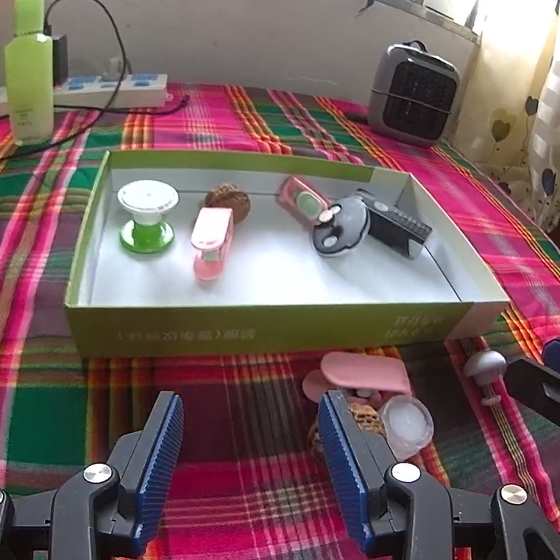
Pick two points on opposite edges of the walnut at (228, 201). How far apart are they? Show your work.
Real span ≈ 2.9 cm
Opposite edges: (210, 190), (249, 213)
Span in pixels = √((249 − 210)² + (213 − 190)²) = 45 px
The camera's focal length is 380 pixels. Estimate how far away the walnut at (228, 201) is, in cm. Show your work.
Distance from the camera = focal length × real span / span in pixels = 380 × 2.9 / 45 = 24.5 cm
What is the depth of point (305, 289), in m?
0.216
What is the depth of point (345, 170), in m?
0.272
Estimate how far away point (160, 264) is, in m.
0.210
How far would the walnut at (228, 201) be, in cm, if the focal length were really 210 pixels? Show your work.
Distance from the camera = focal length × real span / span in pixels = 210 × 2.9 / 45 = 13.5 cm
